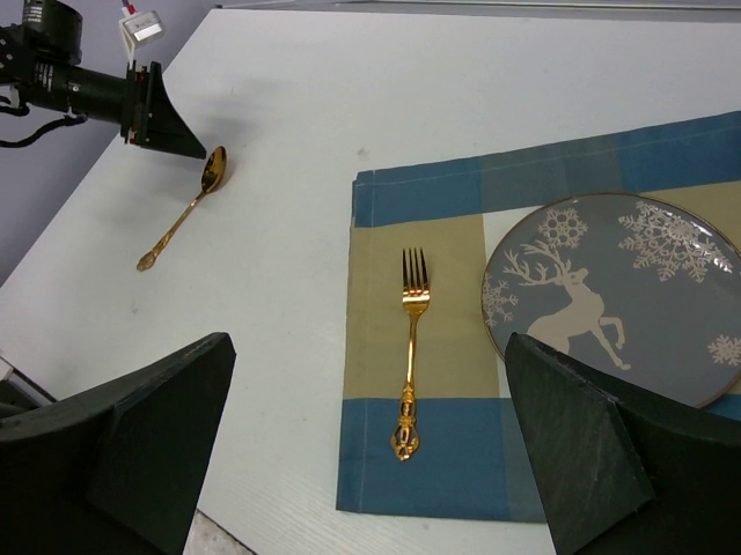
[request] How distant is the fork seen at (411,347) from the gripper fingertips, in cm? No need to be exact.
[reply] The distance separating the fork seen at (411,347) from the fingertips is 30cm.
[request] How much does the wrist need to advance for the fingertips to be even with the plate seen at (625,289), in cm? No need to be exact.
[reply] The fingertips would draw even with the plate seen at (625,289) after a forward move of 17cm.
